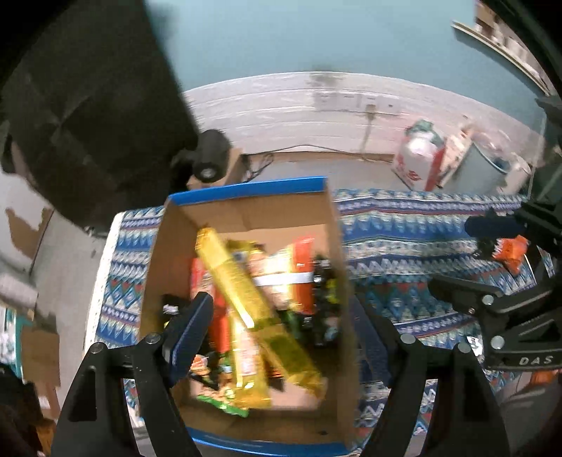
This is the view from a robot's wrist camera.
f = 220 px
### Give the depth of point x=407, y=258 relative to the camera. Round it. Reply in plain English.
Somewhere near 29 centimeters.

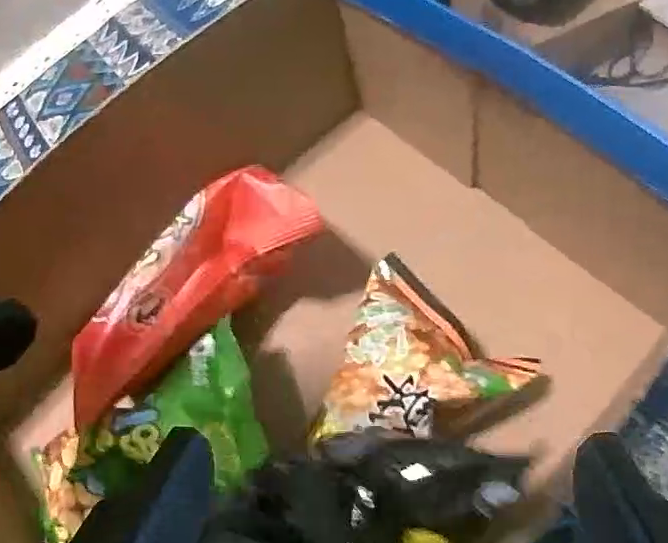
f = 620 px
### Give the depth of point x=185, y=416 relative to the camera. Round it. Reply in plain English.
Somewhere near 23 centimeters.

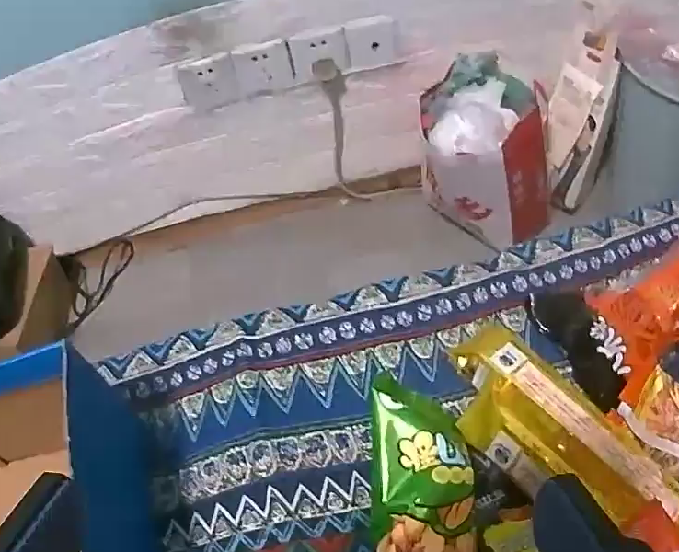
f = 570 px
### Give the depth of point x=115, y=477 relative to the camera. Round it. Reply in plain English.
Somewhere near 28 centimeters.

